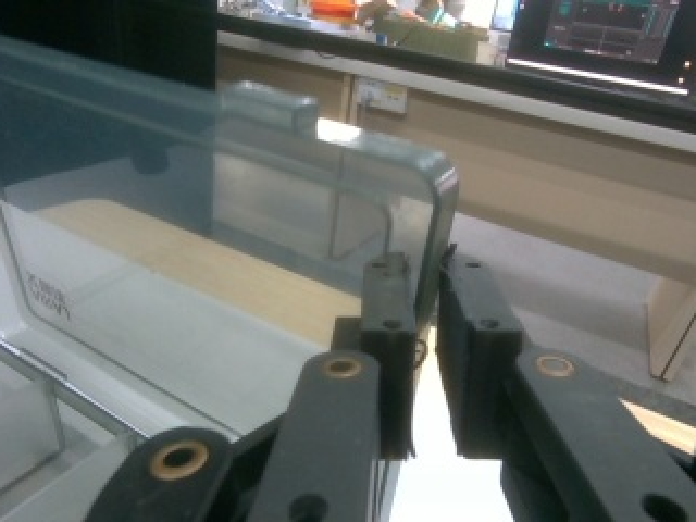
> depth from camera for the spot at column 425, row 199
About 0.10 meters from the camera.
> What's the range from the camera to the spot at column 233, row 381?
Approximately 0.20 meters.
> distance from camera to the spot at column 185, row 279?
That's 0.19 meters.
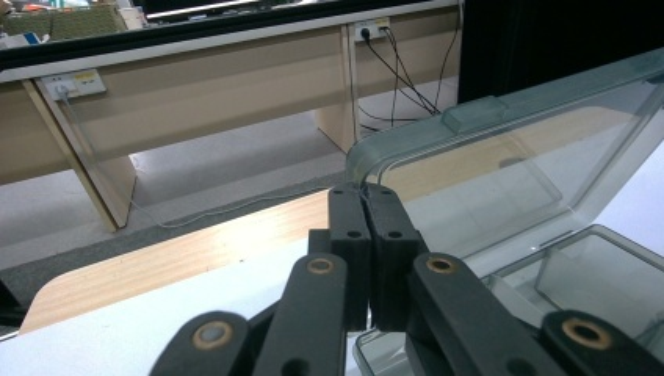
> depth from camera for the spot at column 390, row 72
About 1.63 meters from the camera.
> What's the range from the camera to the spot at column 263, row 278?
Approximately 0.28 meters.
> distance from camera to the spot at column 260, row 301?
That's 0.26 meters.
